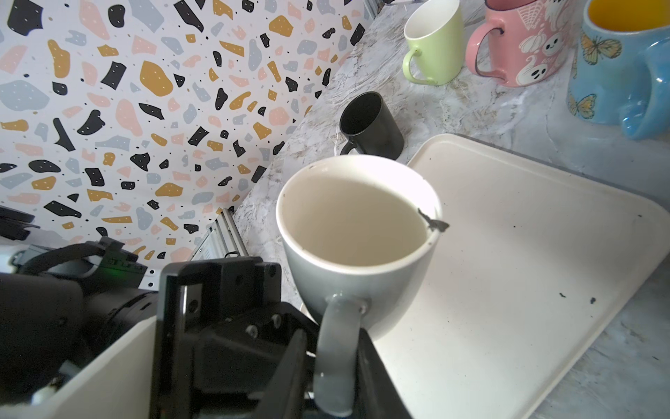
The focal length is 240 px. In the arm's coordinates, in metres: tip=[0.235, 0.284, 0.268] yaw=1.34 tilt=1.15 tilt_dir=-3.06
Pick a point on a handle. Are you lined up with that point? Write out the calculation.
Handle: at (340, 322)
Going straight down, the gripper lands at: (452, 359)
Offset right in the image ≈ 0.012 m (measured parallel to the ground, though from here the point appears left of the landing spot)
Offset up in the image ≈ 0.005 m
Image right, in the arm's axes = (cos(yaw), sin(yaw)) = (cos(1.34), sin(1.34)) = (0.229, 0.973)
Image up, in the arm's axes = (-sin(yaw), cos(yaw)) = (-0.973, 0.229)
Move = offset right * image right + offset up * image up = 0.012 * (0.229, 0.973) + 0.005 * (-0.973, 0.229) = (-0.002, 0.013) m
New position = tip + move = (0.235, 0.284) + (-0.002, 0.013) = (0.233, 0.297) m
Length of the move = sqrt((-0.002)^2 + 0.013^2) = 0.013 m
Lined up (within 0.02 m)? 0.013 < 0.02, so yes
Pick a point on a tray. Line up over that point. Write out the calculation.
Tray: at (552, 246)
Going straight down, the gripper lands at: (452, 359)
Offset right in the image ≈ 0.129 m
Offset up in the image ≈ 0.095 m
Image right, in the arm's axes = (cos(yaw), sin(yaw)) = (cos(1.34), sin(1.34)) = (0.229, 0.973)
Image up, in the arm's axes = (-sin(yaw), cos(yaw)) = (-0.973, 0.229)
Move = offset right * image right + offset up * image up = 0.129 * (0.229, 0.973) + 0.095 * (-0.973, 0.229) = (-0.063, 0.147) m
New position = tip + move = (0.235, 0.284) + (-0.063, 0.147) = (0.172, 0.431) m
Length of the move = sqrt((-0.063)^2 + 0.147^2) = 0.160 m
Already lined up (within 0.02 m)? 0.160 >= 0.02, so no
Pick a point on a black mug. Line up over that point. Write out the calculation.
Black mug: at (361, 111)
Going straight down, the gripper lands at: (452, 359)
Offset right in the image ≈ -0.037 m
Offset up in the image ≈ 0.354 m
Image right, in the arm's axes = (cos(yaw), sin(yaw)) = (cos(1.34), sin(1.34)) = (0.229, 0.973)
Image up, in the arm's axes = (-sin(yaw), cos(yaw)) = (-0.973, 0.229)
Move = offset right * image right + offset up * image up = -0.037 * (0.229, 0.973) + 0.354 * (-0.973, 0.229) = (-0.353, 0.045) m
New position = tip + move = (0.235, 0.284) + (-0.353, 0.045) = (-0.118, 0.329) m
Length of the move = sqrt((-0.353)^2 + 0.045^2) = 0.356 m
Already lined up (within 0.02 m)? 0.356 >= 0.02, so no
